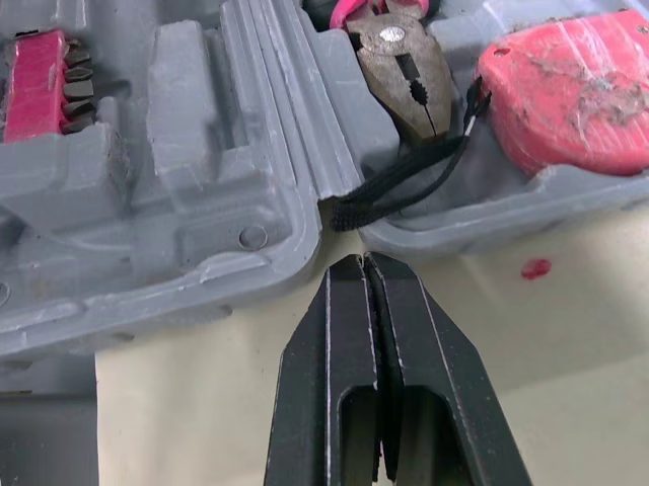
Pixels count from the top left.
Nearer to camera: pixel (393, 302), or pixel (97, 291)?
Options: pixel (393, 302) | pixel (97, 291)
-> pixel (393, 302)
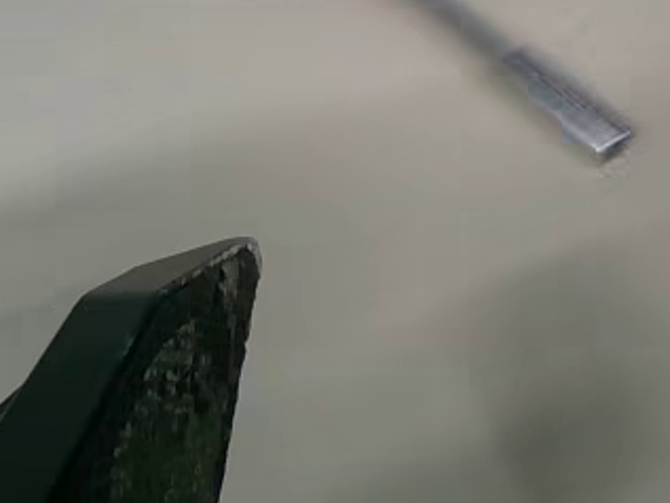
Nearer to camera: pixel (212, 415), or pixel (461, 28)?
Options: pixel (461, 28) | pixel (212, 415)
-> pixel (212, 415)
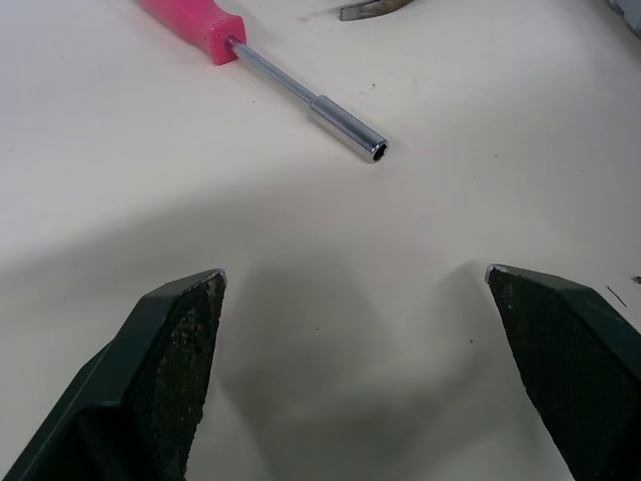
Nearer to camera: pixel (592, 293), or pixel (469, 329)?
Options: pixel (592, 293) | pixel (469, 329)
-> pixel (592, 293)
